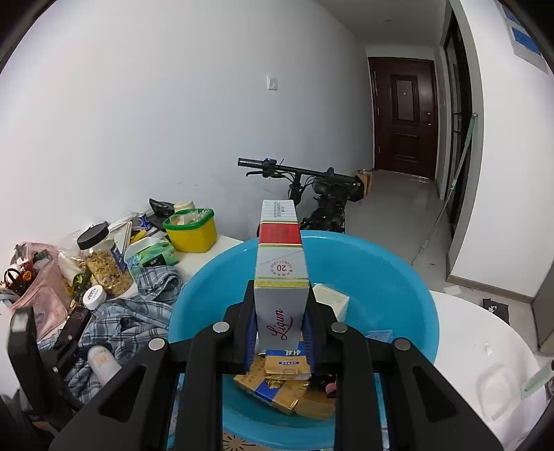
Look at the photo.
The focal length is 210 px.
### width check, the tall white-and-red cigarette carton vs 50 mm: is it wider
no

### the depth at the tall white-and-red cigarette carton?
87 mm, roughly.

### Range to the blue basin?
Around 273 mm.

